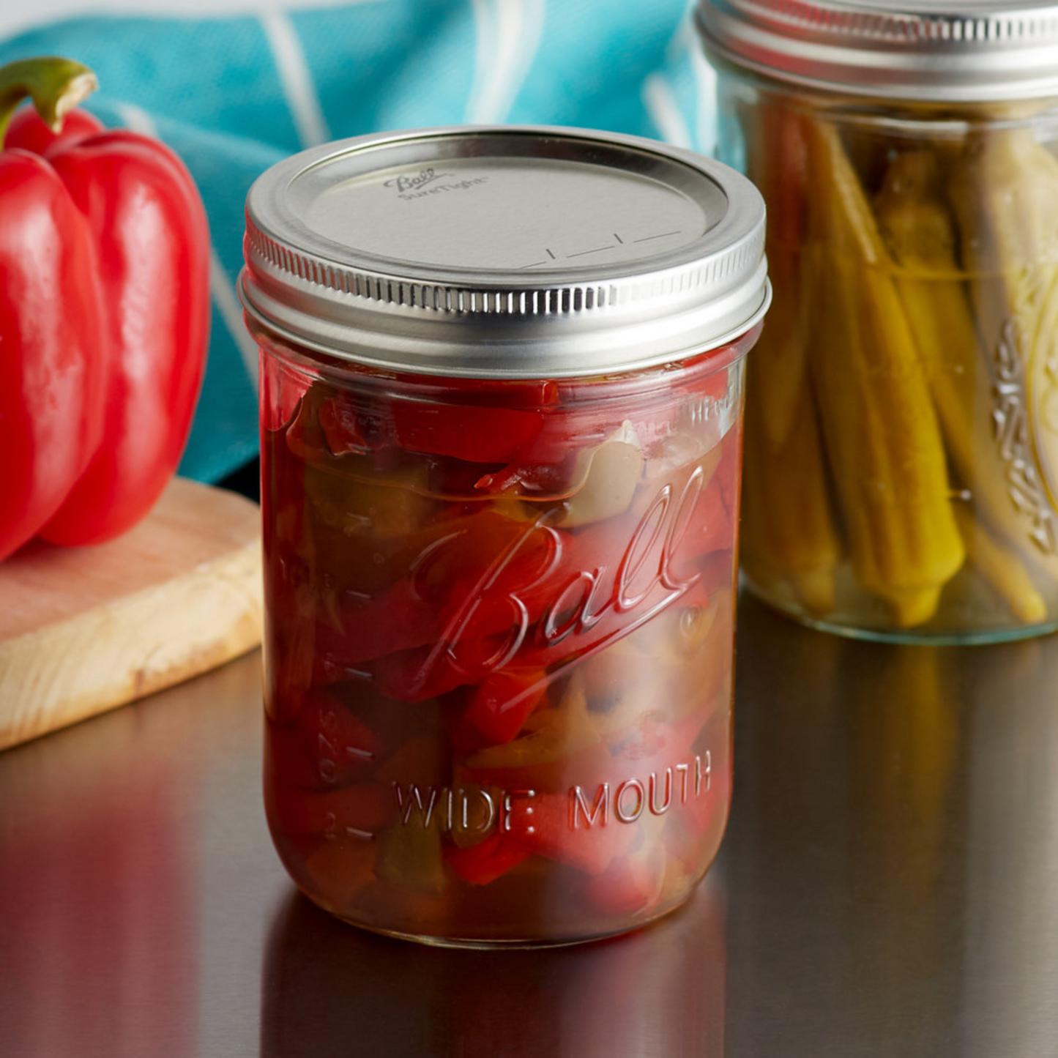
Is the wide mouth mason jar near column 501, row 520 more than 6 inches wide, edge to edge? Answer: no
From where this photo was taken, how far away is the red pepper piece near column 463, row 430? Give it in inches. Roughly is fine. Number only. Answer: 18
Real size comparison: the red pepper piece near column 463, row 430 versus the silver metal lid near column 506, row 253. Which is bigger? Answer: silver metal lid
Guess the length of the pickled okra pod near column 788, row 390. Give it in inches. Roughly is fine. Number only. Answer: 4
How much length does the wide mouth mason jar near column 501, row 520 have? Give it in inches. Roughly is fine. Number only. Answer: 5
